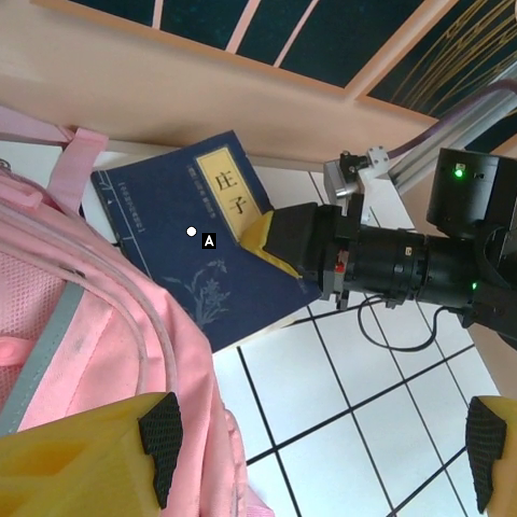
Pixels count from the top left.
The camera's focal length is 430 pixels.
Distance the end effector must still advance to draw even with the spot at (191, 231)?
approximately 0.277 metres

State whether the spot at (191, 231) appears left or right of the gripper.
left

